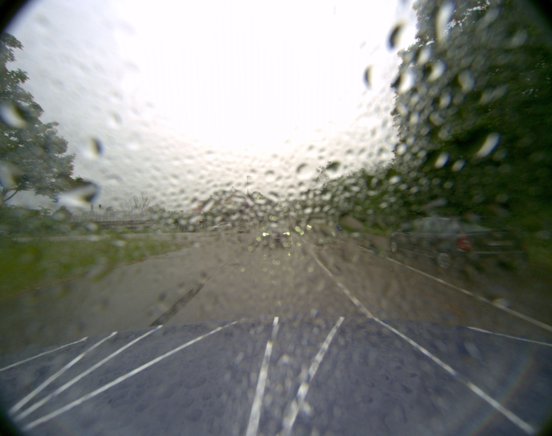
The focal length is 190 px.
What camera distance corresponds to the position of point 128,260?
712 centimetres

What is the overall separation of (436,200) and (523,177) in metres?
3.91

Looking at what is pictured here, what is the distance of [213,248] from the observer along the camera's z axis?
11.5 meters

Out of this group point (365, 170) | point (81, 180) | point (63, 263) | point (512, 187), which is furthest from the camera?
point (365, 170)

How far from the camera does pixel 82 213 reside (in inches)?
1224

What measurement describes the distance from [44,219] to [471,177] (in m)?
45.4

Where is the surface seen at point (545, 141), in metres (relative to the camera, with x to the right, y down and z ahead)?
(15.24, -4.43, 11.00)

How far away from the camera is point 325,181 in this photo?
44.7m

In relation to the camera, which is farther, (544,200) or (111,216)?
(111,216)

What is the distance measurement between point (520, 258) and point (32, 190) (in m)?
22.3

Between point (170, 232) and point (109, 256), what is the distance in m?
20.9

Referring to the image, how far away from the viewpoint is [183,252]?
10.0m

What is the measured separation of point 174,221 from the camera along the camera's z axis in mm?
33295

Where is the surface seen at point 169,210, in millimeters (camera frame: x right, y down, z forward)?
(-18967, -1662, 34065)

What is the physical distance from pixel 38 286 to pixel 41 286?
0.16ft

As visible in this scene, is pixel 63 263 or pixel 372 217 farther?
pixel 372 217

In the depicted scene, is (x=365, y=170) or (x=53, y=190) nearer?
(x=53, y=190)

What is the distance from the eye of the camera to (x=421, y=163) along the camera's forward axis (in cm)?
1077

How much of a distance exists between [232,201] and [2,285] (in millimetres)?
40866

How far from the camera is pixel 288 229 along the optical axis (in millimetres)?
13694

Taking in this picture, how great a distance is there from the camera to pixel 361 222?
2144 cm

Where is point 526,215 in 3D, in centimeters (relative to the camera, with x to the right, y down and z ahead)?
(1133, -19, 878)

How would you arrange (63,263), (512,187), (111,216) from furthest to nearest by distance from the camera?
(111,216) > (512,187) > (63,263)
